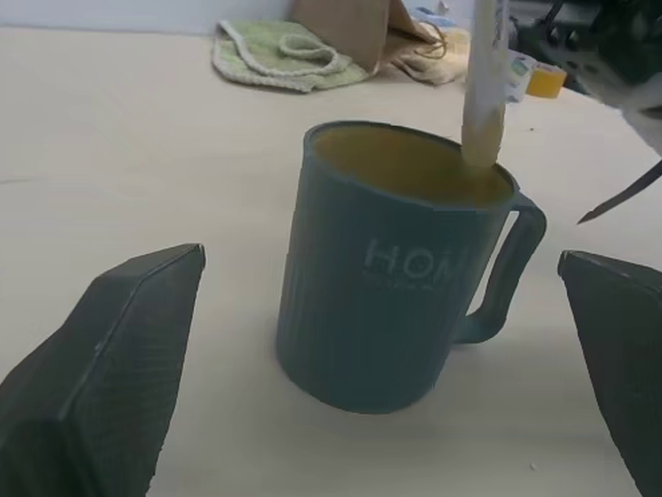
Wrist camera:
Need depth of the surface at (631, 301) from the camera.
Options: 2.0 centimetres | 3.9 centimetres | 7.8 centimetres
7.8 centimetres
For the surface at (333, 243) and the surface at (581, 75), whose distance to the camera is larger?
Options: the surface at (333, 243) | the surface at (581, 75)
the surface at (581, 75)
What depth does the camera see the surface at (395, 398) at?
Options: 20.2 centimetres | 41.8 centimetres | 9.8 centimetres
20.2 centimetres
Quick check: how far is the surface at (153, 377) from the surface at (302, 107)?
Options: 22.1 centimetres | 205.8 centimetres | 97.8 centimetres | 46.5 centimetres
46.5 centimetres
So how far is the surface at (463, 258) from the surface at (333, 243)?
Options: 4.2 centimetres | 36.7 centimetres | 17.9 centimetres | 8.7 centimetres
4.2 centimetres
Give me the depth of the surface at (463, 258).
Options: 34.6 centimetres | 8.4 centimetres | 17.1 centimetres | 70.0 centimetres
17.1 centimetres
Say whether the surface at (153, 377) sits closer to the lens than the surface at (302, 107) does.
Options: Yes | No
Yes
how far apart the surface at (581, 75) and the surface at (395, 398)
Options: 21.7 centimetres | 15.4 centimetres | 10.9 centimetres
15.4 centimetres
